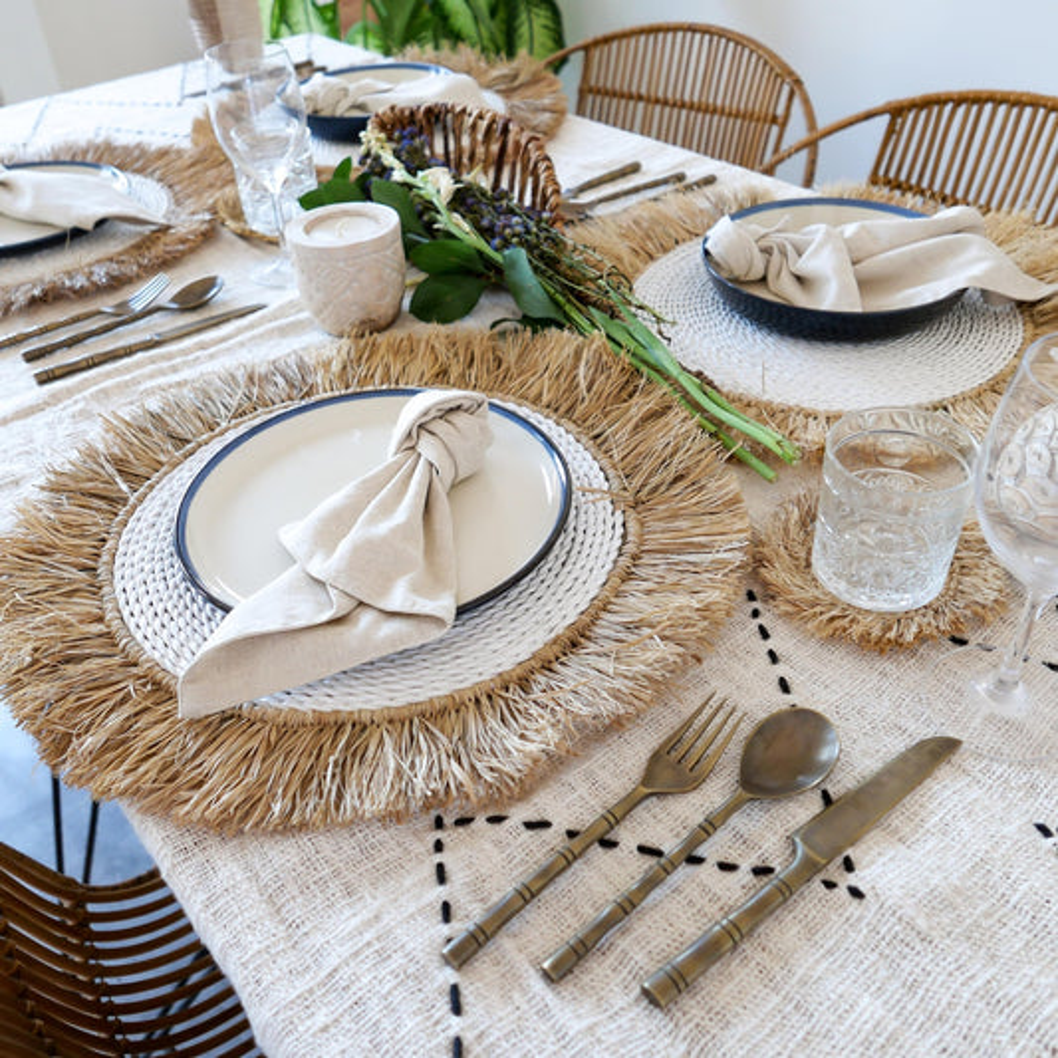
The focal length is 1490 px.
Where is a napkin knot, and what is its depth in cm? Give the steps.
Position in the image: (354, 568)
Endpoints: (199, 715), (485, 397)
Size in the image = sqrt((485 - 199)^2 + (715 - 397)^2) = 428 px
True size: about 27.1 cm
Distance = focal length * true size / size in the image = 1490 * 27.1 / 428 = 94.3 cm
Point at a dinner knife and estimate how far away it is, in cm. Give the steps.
Position in the image: (804, 864)
Endpoints: (650, 999), (943, 737)
Size in the image = sqrt((943 - 650)^2 + (999 - 737)^2) = 393 px
True size: about 22.8 cm
Distance = focal length * true size / size in the image = 1490 * 22.8 / 393 = 86.4 cm
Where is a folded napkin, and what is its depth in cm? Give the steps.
Position in the image: (870, 263)
Endpoints: (711, 255), (1053, 286)
Size in the image = sqrt((1053 - 711)^2 + (286 - 255)^2) = 343 px
True size: about 29.8 cm
Distance = focal length * true size / size in the image = 1490 * 29.8 / 343 = 129.5 cm
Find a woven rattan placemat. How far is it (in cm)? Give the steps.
Position in the image: (403, 671)
Endpoints: (118, 604), (606, 580)
Size in the image = sqrt((606 - 118)^2 + (604 - 580)^2) = 489 px
True size: about 32.2 cm
Distance = focal length * true size / size in the image = 1490 * 32.2 / 489 = 98.1 cm
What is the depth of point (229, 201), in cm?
162.4
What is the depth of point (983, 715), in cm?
93.5
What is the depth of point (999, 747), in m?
0.915
